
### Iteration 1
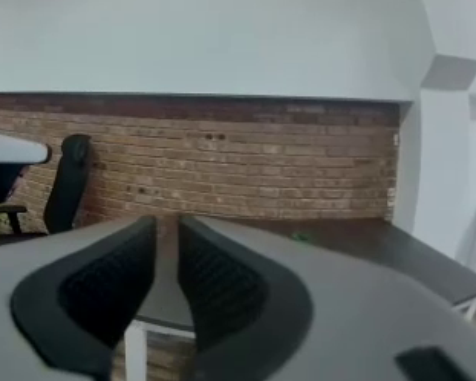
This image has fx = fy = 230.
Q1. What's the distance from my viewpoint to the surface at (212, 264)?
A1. I'd estimate 0.1 m.


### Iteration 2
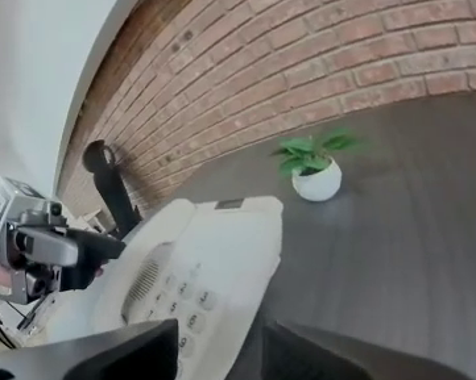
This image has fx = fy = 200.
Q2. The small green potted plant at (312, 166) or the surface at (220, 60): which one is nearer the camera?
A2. The nearer one is the small green potted plant at (312, 166).

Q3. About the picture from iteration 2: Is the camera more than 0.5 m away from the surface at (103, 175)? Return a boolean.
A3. True

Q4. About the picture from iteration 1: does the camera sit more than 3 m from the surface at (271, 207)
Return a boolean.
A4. False

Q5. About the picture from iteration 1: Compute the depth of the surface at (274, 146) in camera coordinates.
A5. The camera is 1.3 m from the surface at (274, 146).

